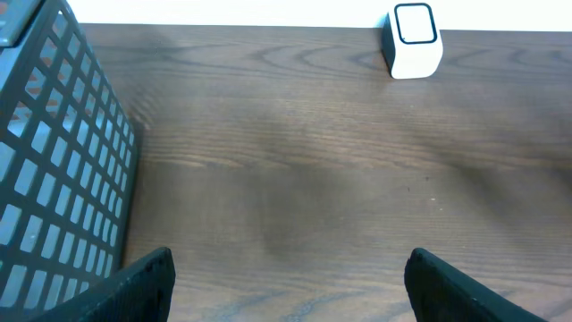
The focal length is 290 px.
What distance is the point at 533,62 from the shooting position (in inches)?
23.04

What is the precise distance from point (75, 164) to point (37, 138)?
0.180 feet

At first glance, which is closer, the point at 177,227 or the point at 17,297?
the point at 17,297

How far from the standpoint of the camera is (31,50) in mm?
231

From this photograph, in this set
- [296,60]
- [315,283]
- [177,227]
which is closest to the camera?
[315,283]

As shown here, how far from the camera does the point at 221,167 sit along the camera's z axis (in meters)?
0.461

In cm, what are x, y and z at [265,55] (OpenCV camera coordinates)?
(-4.6, -21.5, 58.6)

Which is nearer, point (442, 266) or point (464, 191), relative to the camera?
point (442, 266)

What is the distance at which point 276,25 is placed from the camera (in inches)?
24.86

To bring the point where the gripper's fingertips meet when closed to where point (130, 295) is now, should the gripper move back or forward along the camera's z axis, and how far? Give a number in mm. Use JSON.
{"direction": "back", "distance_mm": 24}

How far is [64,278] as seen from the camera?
26.4 centimetres

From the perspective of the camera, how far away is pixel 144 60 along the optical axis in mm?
576

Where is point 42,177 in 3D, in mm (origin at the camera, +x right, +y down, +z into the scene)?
(-204, 13, 238)

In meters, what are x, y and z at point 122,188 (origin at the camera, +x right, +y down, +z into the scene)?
(-0.227, 0.037, 0.396)

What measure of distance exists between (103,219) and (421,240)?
1.361 feet

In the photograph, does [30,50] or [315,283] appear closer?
[30,50]

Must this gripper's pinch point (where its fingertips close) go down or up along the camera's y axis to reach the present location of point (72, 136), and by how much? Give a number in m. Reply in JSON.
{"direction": "up", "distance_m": 0.058}

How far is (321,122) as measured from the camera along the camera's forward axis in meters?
0.506

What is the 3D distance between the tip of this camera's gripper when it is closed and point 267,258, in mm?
317

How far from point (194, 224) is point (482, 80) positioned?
0.586 m

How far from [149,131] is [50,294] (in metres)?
0.301

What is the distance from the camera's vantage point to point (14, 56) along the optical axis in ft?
0.708

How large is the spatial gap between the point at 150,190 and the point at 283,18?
44.4 cm

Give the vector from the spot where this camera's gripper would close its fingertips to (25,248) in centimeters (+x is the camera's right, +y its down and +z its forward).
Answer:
(-20.0, 3.2, 12.4)

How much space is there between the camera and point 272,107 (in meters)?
0.521

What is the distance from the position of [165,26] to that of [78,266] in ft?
1.732

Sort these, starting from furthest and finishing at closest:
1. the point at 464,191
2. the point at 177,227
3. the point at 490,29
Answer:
the point at 490,29 → the point at 464,191 → the point at 177,227
